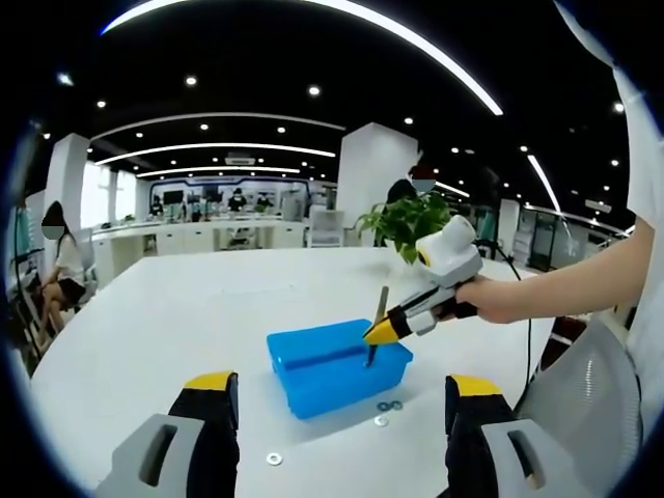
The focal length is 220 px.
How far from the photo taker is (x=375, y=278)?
771mm

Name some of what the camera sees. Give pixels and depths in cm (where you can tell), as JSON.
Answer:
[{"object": "white table", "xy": [157, 332]}, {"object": "washers", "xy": [389, 407], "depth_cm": 23.5}]

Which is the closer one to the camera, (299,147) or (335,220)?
(335,220)

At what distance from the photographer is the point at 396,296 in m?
0.62

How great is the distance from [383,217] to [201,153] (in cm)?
558.9

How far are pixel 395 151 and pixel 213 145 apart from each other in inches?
154.50

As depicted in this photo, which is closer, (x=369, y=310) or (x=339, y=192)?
(x=369, y=310)

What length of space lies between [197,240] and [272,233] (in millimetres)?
1010

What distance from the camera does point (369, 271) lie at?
861 millimetres

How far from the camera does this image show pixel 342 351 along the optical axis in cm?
34.0

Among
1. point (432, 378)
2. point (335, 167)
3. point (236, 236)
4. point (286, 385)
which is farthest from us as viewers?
point (335, 167)

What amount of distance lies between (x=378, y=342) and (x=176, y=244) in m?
2.73

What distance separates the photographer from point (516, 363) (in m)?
0.29

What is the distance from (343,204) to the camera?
375.1cm

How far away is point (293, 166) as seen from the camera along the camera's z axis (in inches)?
187.95

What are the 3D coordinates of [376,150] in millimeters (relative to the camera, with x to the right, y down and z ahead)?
(501, -1884, 3054)

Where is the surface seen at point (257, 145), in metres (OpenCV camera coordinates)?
(-1.981, -2.859, 4.135)

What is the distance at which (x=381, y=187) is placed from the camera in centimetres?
322.2
